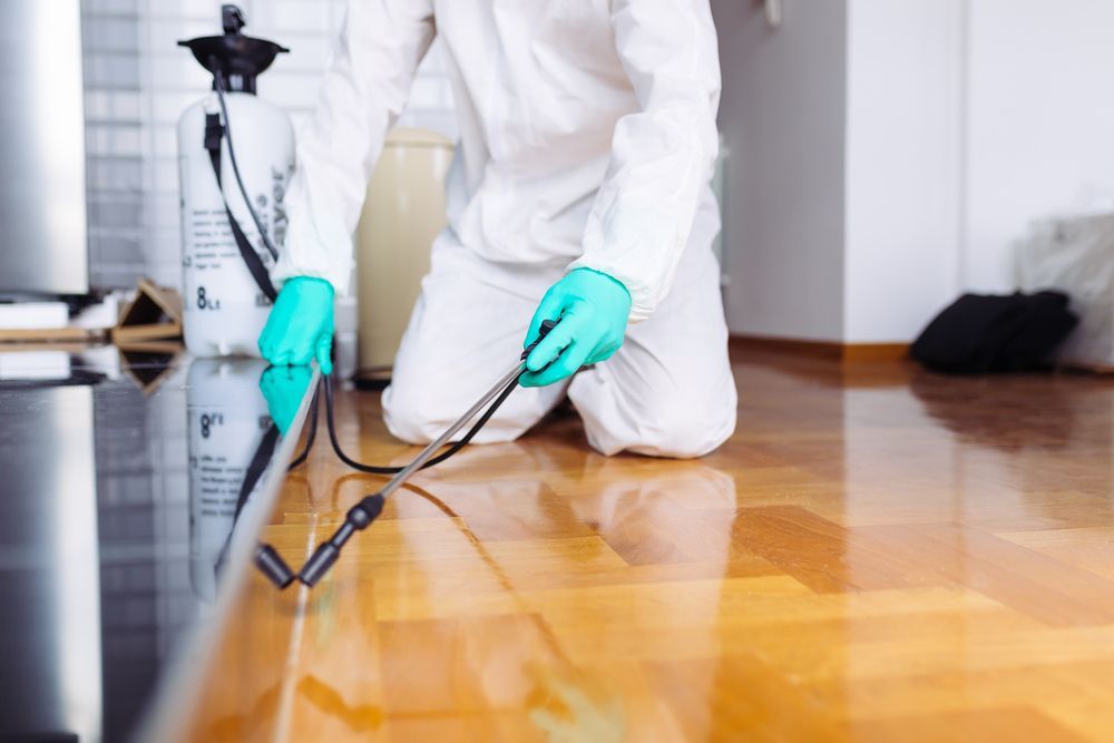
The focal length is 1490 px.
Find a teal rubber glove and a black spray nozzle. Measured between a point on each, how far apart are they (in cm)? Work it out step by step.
Teal rubber glove: pixel (577, 325), depth ≈ 170.3 cm
Black spray nozzle: pixel (341, 537), depth ≈ 134.2 cm
Offset in the image plane ≈ 29.7 cm
Depth offset = 170.3 - 134.2 = 36.1 cm
Distance = √(offset in the image plane² + depth offset²) = √(29.7² + 36.1²) = 46.7 cm
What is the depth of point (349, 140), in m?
2.23
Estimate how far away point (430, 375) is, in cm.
229.6
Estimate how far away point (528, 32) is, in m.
2.18
